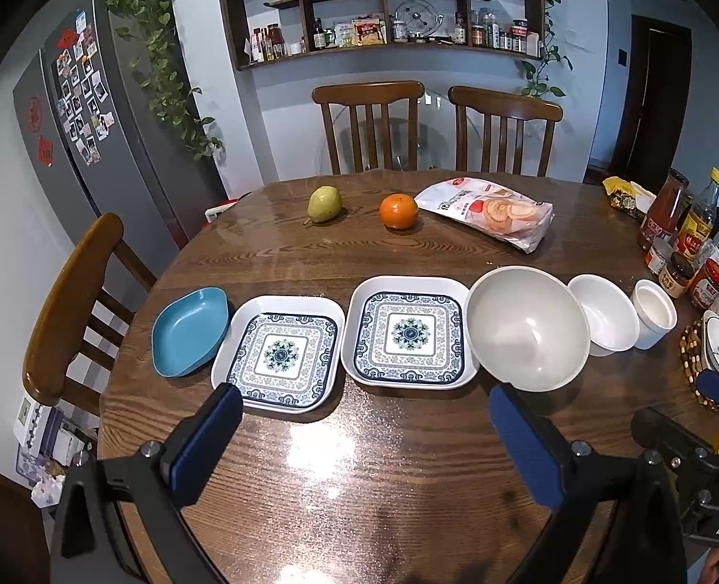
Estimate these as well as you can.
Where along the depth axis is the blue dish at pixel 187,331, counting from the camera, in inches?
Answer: 14.5
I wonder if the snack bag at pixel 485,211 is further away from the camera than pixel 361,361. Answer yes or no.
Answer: Yes.
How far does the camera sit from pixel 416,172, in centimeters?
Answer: 60.9
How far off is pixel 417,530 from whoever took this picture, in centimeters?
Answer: 19.2
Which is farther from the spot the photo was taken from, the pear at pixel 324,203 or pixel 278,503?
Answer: pear at pixel 324,203
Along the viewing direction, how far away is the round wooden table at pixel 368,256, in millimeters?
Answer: 434
